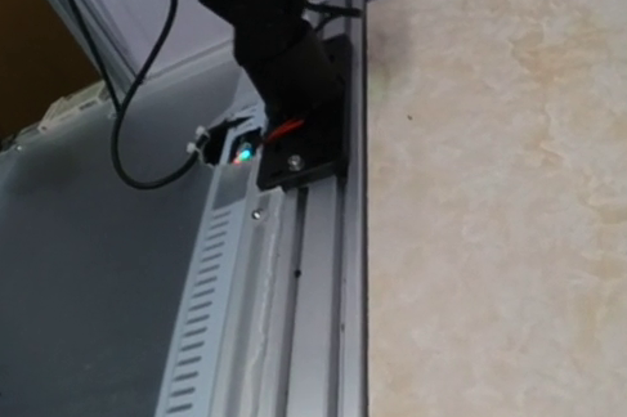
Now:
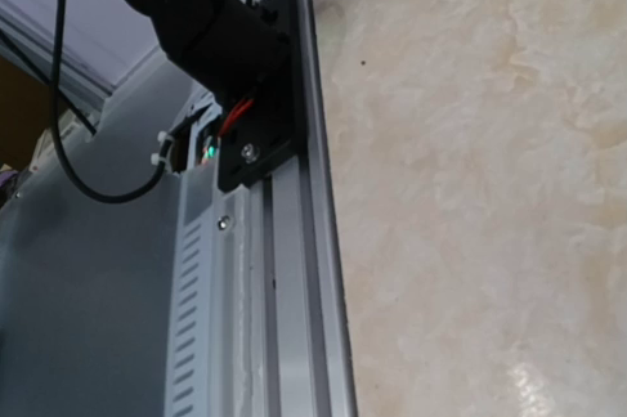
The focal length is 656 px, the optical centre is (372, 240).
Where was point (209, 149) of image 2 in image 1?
[243, 153]
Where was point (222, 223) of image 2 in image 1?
[256, 213]
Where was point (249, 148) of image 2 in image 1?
[295, 158]
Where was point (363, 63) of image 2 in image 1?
[410, 118]
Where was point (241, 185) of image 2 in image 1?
[278, 188]
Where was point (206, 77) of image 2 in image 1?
[266, 93]
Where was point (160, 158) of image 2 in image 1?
[195, 149]
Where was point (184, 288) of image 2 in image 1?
[206, 260]
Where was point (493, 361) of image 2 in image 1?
[496, 358]
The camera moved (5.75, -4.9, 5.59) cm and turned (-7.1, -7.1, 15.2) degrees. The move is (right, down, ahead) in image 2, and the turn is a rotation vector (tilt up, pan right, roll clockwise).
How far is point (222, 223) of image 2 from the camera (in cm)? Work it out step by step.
Match in image 1: (256, 213)
Lens distortion: small
Corrected for the turn = (256, 213) rotated by (7.1, 7.1, -15.2) degrees = (323, 153)
Parallax in x = 323 − 222 = 101 px
Pixels from centre = 323 − 372 = -49 px
Depth = (focal length × move right − pixels from centre × move ahead) ÷ parallax = (656 × 5.75 − (-49) × 5.59) ÷ 101 = (3772 − (-273.91)) ÷ 101 = 4045.91 ÷ 101 = 40.1 cm
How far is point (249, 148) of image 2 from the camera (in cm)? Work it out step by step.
Match in image 1: (295, 158)
Lens distortion: small
Corrected for the turn = (295, 158) rotated by (7.1, 7.1, -15.2) degrees = (345, 89)
Parallax in x = 345 − 249 = 96 px
Pixels from centre = 345 − 372 = -27 px
Depth = (focal length × move right − pixels from centre × move ahead) ÷ parallax = (656 × 5.75 − (-27) × 5.59) ÷ 96 = (3772 − (-150.93)) ÷ 96 = 3922.93 ÷ 96 = 40.9 cm
